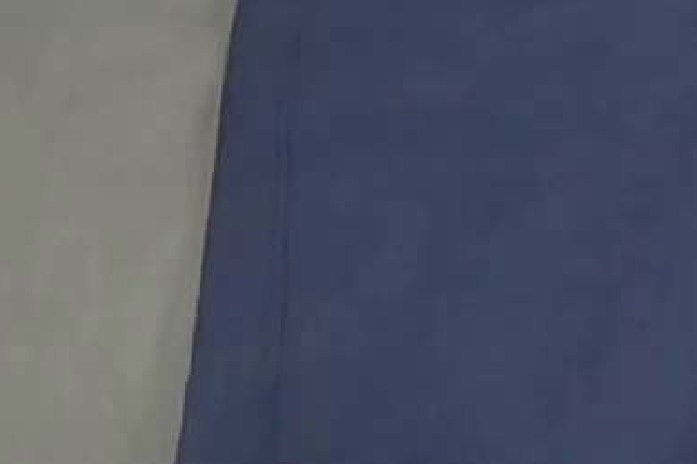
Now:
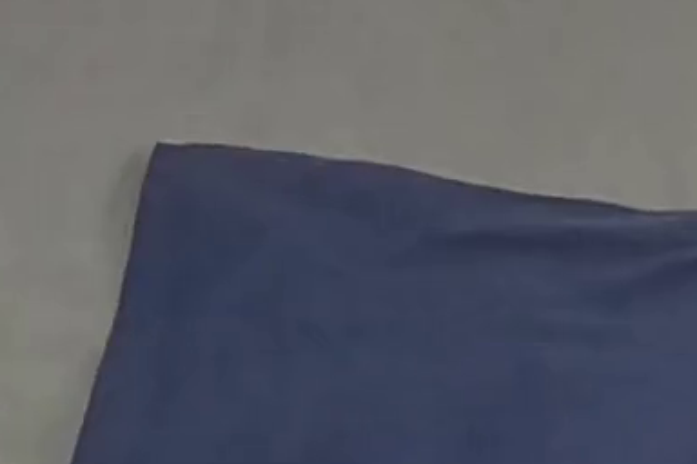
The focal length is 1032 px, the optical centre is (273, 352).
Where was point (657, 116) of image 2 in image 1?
out of view
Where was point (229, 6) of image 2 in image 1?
out of view
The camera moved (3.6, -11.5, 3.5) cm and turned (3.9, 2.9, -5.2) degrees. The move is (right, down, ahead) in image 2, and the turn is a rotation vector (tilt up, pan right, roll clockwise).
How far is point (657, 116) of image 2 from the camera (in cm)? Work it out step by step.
Same point in image 1: out of view, so can't triangulate
Estimated depth ≈ 45.2 cm
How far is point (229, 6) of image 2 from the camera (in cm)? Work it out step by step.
Same point in image 1: out of view, so can't triangulate
Estimated depth ≈ 49.6 cm
